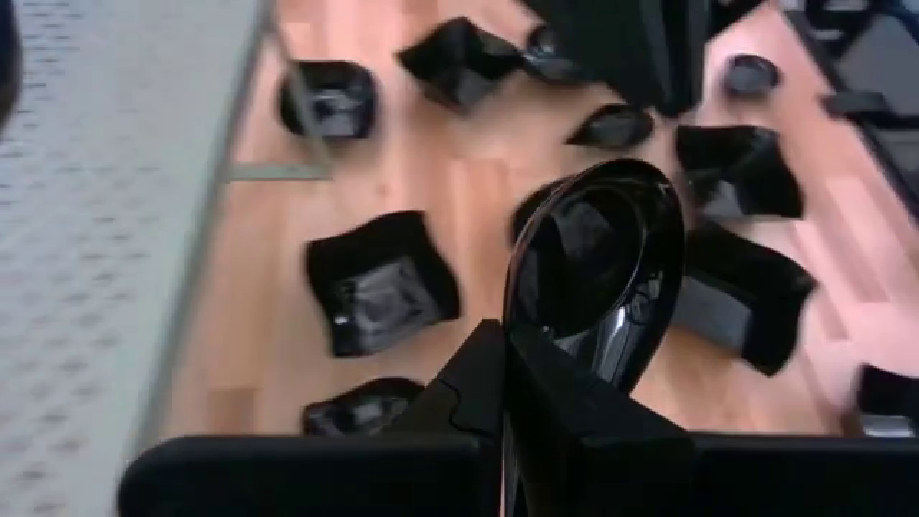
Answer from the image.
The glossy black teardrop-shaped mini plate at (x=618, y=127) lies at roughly 15.4 in from the camera.
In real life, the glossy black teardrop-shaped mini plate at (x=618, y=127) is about 2.6 in long.
